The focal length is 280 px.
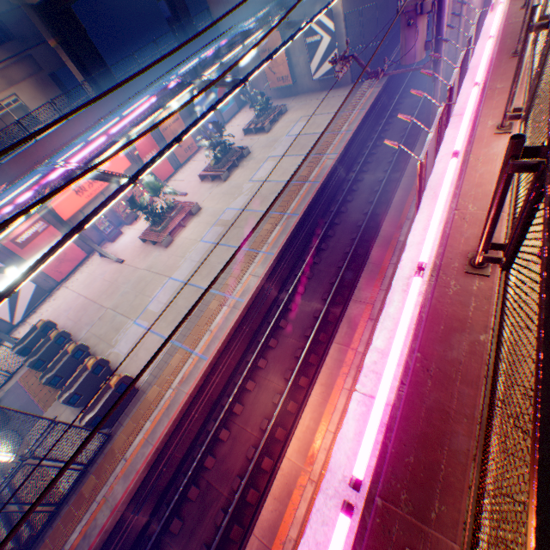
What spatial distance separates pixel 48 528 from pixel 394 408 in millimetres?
13334

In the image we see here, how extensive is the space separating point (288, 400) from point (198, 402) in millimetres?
3746

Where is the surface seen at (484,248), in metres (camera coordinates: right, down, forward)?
(1.90, -0.24, 2.50)

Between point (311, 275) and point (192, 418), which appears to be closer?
point (192, 418)

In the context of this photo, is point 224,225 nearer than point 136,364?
No

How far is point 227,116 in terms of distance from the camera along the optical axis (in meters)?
28.8

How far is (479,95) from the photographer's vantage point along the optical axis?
5.89 m

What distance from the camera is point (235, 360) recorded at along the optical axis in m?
12.5

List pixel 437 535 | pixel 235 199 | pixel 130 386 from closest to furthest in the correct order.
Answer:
1. pixel 437 535
2. pixel 130 386
3. pixel 235 199

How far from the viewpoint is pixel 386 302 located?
144 inches

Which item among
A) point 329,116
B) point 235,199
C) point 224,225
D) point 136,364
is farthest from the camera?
point 329,116

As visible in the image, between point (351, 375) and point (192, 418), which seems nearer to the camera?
point (351, 375)

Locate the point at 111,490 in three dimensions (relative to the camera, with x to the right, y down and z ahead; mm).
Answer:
(-5716, 7516, 9602)

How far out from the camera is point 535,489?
2.85 feet

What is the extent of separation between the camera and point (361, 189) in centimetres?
1714

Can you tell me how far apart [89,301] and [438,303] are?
19.7 meters

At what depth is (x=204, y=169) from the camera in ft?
73.0

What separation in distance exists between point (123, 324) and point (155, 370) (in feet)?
13.8

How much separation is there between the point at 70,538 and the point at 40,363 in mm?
8131

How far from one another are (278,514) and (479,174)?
9.32m

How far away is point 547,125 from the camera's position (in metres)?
1.90

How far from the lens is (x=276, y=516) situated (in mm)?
7668

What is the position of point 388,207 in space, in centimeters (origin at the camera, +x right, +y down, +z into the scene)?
(622, -368, 1502)
